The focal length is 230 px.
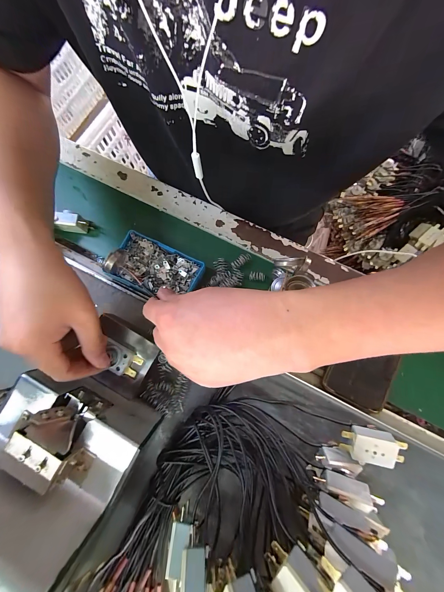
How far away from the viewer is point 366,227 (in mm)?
551

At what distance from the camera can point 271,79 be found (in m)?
0.18

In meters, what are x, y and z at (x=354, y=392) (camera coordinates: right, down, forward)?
(0.162, 0.119, 0.288)

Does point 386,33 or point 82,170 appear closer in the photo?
point 386,33

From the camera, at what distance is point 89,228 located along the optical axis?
34.6 centimetres

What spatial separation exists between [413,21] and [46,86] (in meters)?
0.35

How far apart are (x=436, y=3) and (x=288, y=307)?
0.550 ft

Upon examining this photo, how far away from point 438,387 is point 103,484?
1.301 feet

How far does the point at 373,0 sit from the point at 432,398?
384 mm

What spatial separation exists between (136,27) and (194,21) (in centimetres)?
4.7

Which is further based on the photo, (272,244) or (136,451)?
(272,244)

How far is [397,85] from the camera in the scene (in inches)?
5.79

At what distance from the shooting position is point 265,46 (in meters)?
0.16

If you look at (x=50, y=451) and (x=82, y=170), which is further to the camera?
(x=82, y=170)

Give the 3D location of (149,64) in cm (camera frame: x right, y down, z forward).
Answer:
(-6.1, -19.5, 19.8)

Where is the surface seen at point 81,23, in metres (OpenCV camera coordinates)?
(-0.118, -0.228, 0.197)

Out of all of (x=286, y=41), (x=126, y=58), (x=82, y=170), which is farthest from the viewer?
(x=82, y=170)

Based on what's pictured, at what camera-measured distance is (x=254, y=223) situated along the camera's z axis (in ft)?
1.11

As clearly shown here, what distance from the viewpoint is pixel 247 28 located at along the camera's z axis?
0.15m

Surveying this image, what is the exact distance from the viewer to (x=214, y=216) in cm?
34.0

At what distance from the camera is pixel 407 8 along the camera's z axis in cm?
12.3

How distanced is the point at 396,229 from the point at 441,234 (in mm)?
109

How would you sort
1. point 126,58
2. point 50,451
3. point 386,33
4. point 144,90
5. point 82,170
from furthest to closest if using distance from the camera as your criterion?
point 82,170, point 144,90, point 126,58, point 50,451, point 386,33
